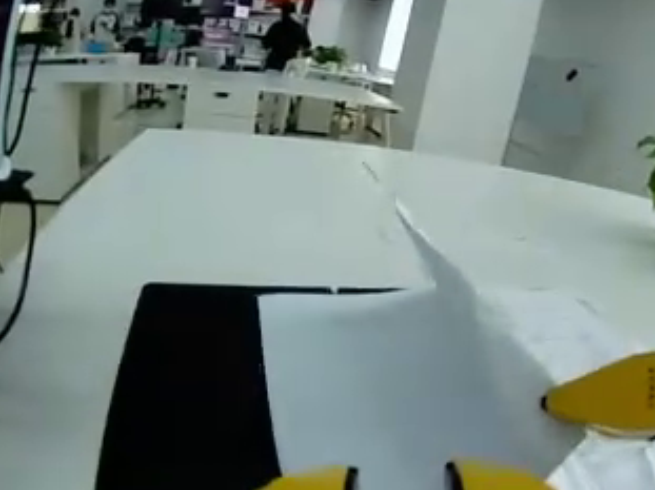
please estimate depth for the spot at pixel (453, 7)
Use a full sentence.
The distance from the camera to the spot at pixel (453, 7) is 2522 mm.
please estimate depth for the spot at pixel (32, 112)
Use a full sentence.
The distance from the camera to the spot at pixel (32, 112) is 1975 mm.
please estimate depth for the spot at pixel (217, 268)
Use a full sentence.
The distance from the camera to the spot at pixel (217, 268) is 450 mm.
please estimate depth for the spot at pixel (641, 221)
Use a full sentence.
The distance from the camera to the spot at pixel (641, 221) is 982 mm.
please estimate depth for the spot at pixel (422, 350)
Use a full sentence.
The distance from the camera to the spot at pixel (422, 350) is 352 mm.
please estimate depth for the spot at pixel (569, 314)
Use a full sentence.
The distance from the camera to the spot at pixel (569, 314) is 429 mm.
